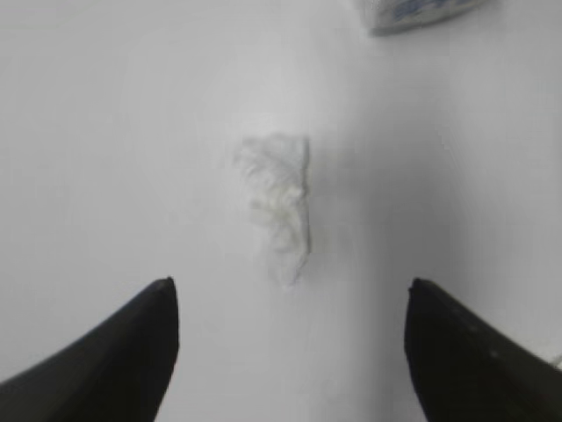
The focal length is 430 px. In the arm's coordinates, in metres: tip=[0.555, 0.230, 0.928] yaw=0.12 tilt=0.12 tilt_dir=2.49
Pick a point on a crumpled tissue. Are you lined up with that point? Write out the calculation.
Crumpled tissue: pixel (277, 205)
Where the gripper would land: (307, 184)
Error right in the image ~ -0.019 m
Error up in the image ~ -0.013 m
Image right, in the arm's axes = (cos(yaw), sin(yaw)) = (cos(0.12), sin(0.12)) = (0.993, 0.120)
Image up, in the arm's axes = (-sin(yaw), cos(yaw)) = (-0.120, 0.993)
Move = error right * image right + error up * image up = -0.019 * (0.993, 0.120) + (-0.013) * (-0.120, 0.993) = (-0.017, -0.015) m
New position = tip + move = (0.555, 0.230) + (-0.017, -0.015) = (0.538, 0.215) m
Length of the move = sqrt((-0.017)**2 + (-0.015)**2) = 0.023 m
Lined up (within 0.02 m)? 0.023 >= 0.02, so no
